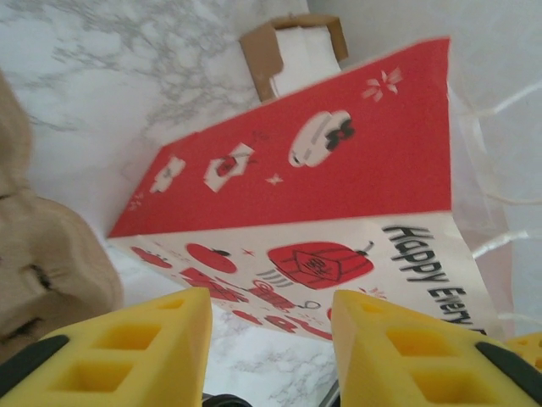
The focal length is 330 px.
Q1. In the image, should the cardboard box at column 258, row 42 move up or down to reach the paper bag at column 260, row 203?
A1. down

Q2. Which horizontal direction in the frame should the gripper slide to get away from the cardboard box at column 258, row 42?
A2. right

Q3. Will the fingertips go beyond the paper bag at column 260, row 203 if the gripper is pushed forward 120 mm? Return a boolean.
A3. True

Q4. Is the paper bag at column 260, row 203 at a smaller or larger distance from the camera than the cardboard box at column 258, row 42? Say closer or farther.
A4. closer

